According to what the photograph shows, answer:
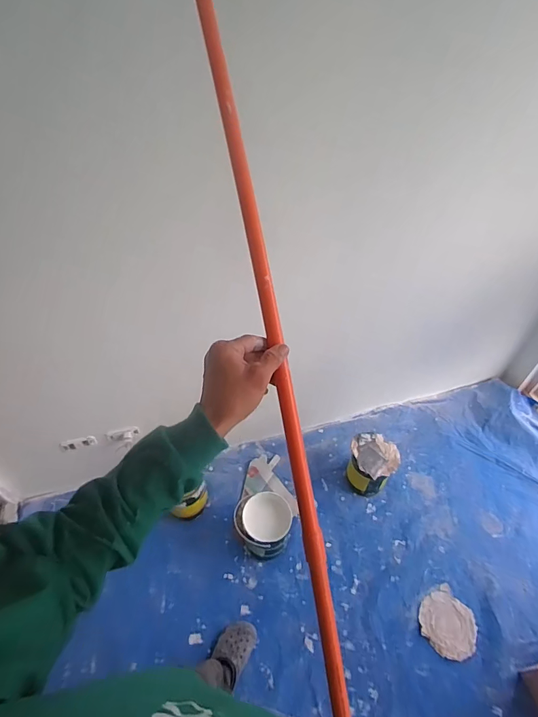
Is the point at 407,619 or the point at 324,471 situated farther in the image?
the point at 324,471

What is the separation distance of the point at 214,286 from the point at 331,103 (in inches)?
28.73

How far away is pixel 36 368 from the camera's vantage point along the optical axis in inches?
50.76

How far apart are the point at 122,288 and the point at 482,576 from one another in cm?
163.7

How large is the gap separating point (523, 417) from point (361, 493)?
0.88m

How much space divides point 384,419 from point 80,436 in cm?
125.5

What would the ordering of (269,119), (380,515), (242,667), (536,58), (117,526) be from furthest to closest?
(380,515)
(269,119)
(242,667)
(536,58)
(117,526)

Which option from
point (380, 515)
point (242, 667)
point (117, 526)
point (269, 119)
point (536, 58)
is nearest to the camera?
point (117, 526)

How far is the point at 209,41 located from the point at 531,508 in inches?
73.43

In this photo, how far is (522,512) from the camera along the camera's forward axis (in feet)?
5.27

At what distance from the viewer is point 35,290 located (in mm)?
1224

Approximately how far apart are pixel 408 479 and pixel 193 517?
88.4cm

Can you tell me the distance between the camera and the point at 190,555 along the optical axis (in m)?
1.45

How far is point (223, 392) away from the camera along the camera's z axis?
0.42m

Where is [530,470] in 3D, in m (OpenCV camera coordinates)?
(1.109, 0.476, 1.699)

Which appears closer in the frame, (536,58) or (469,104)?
(536,58)

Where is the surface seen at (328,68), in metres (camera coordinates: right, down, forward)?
(0.187, -0.912, 1.261)

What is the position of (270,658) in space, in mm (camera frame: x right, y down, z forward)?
(3, 947, 1264)

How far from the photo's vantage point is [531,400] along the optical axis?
1892mm

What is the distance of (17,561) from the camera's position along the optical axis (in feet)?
1.20

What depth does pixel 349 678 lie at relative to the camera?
1.26 meters

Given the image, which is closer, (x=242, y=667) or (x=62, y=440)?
(x=242, y=667)

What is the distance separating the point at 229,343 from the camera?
0.43 metres
